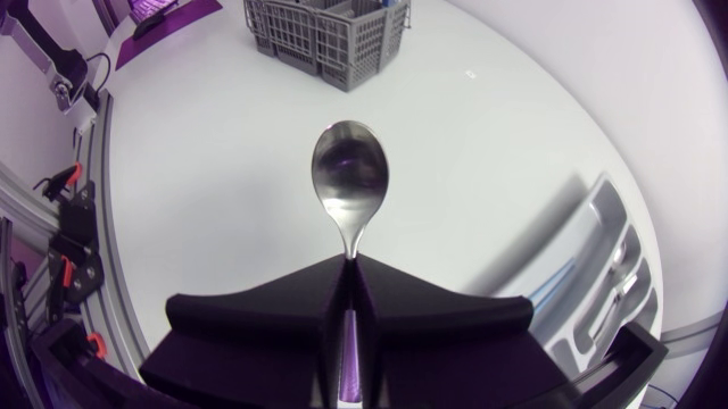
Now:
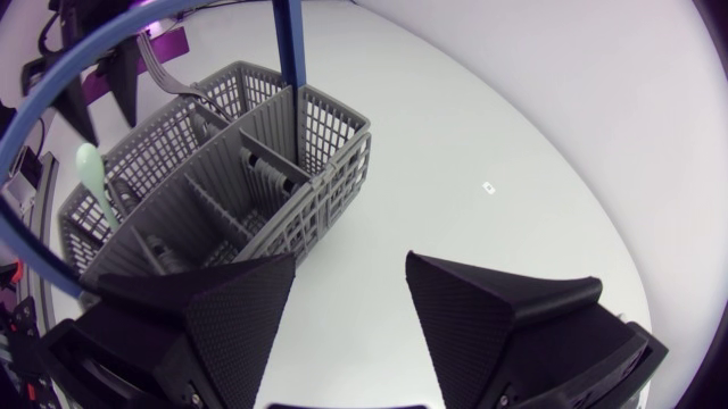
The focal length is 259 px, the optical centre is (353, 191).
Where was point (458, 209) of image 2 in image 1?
[447, 84]
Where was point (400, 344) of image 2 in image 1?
[410, 157]
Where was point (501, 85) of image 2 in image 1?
[485, 18]
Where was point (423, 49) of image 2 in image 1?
out of view
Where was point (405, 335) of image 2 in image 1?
[413, 151]
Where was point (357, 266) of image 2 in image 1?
[374, 109]
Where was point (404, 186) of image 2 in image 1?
[404, 70]
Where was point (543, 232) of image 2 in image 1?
[522, 109]
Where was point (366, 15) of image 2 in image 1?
out of view
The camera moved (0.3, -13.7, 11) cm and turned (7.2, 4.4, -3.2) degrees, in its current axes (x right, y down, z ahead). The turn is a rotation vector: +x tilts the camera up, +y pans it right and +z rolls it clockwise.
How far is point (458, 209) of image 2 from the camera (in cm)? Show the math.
Same point in image 1: (447, 84)
Lens distortion: too large to triangulate
Depth by eye ≈ 29.1 cm
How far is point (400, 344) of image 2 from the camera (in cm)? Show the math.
Same point in image 1: (410, 157)
Lens distortion: too large to triangulate
Depth by eye ≈ 20.1 cm
